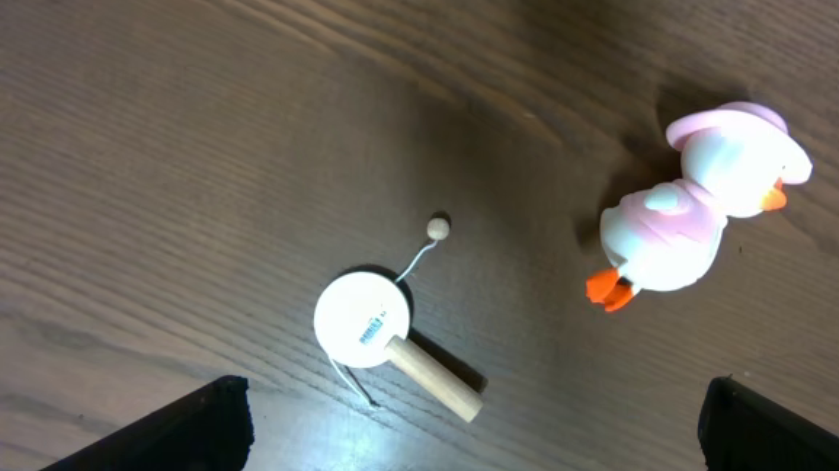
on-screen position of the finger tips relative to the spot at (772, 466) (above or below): above
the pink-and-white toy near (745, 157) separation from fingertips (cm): 19
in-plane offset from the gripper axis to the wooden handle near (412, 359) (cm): left by 3, then down by 9
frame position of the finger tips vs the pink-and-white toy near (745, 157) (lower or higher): lower
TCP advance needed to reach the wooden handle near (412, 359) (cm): 12
